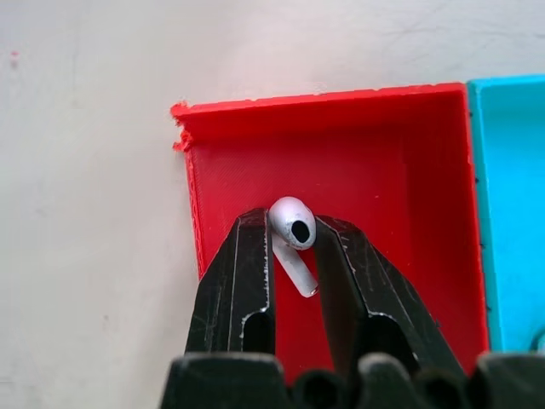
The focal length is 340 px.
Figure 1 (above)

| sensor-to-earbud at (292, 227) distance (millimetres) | 90 |
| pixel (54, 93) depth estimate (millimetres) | 105 |
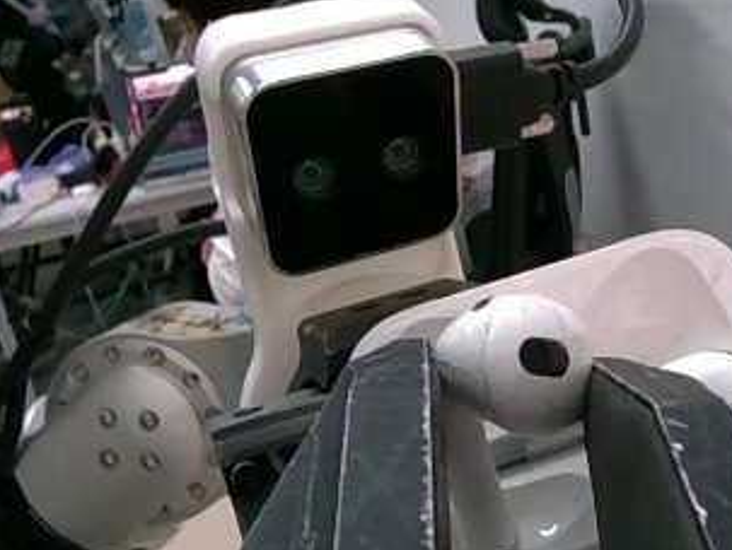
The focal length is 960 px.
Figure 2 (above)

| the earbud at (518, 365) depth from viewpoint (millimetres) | 94 |
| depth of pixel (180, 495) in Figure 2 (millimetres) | 278 |
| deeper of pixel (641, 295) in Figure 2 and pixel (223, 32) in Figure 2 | pixel (223, 32) in Figure 2 |
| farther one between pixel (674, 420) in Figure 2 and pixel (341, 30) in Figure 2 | pixel (341, 30) in Figure 2 |
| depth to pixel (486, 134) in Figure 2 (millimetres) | 201 |
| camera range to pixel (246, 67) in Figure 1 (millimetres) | 108 |
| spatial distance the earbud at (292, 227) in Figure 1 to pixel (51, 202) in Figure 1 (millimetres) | 77 |
